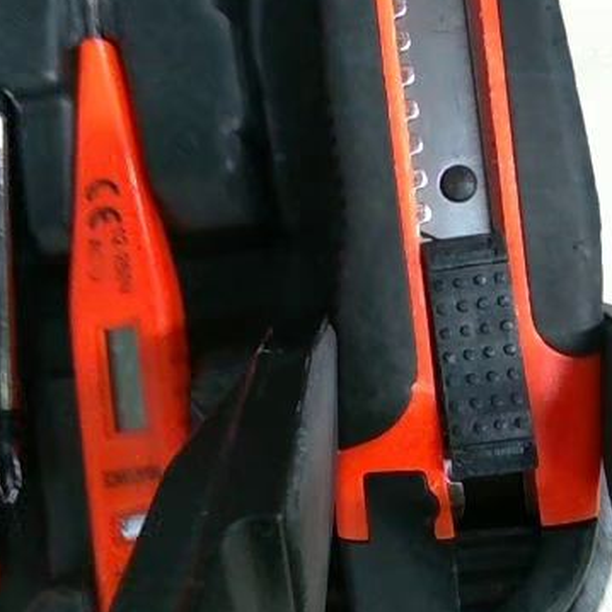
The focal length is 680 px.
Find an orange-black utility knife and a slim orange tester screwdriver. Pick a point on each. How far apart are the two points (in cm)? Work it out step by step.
Orange-black utility knife: pixel (452, 208), depth ≈ 10.2 cm
Slim orange tester screwdriver: pixel (111, 292), depth ≈ 11.1 cm
Difference in the image plane ≈ 5.7 cm
Depth difference = 11.1 - 10.2 = 0.9 cm
Straight-line distance = sqrt(difference in the image plane^2 + depth difference^2) = sqrt(5.7^2 + 0.9^2) = 5.8 cm
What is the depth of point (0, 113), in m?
0.118
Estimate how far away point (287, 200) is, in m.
0.126
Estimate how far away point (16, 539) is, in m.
0.111
